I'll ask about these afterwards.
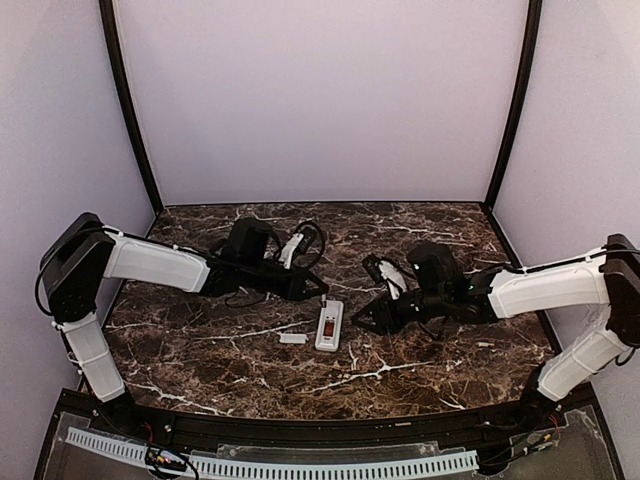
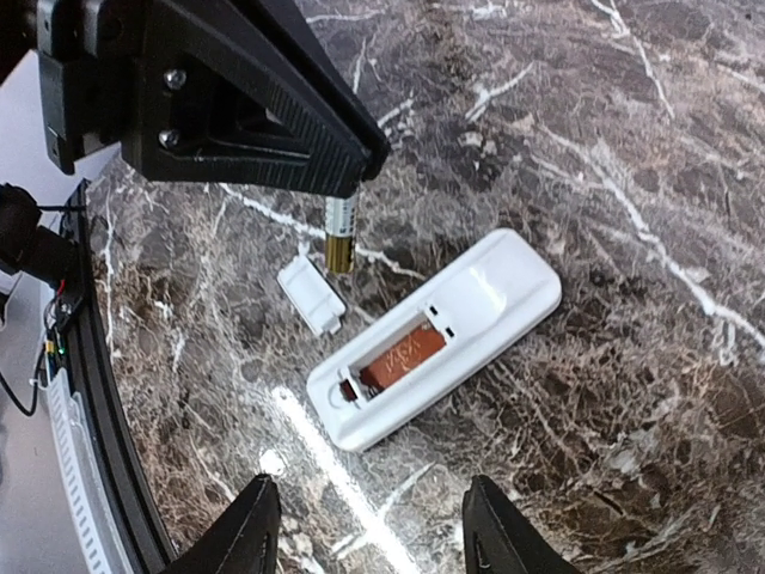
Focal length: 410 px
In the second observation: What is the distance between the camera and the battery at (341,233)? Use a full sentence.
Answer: The camera sees the battery at (341,233) at a depth of 13cm.
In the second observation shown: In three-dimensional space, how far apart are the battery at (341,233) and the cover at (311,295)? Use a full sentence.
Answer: In the real scene, the battery at (341,233) and the cover at (311,295) are separated by 12cm, point to point.
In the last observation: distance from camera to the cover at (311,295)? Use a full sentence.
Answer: Along the camera's viewing axis, the cover at (311,295) is 24cm out.
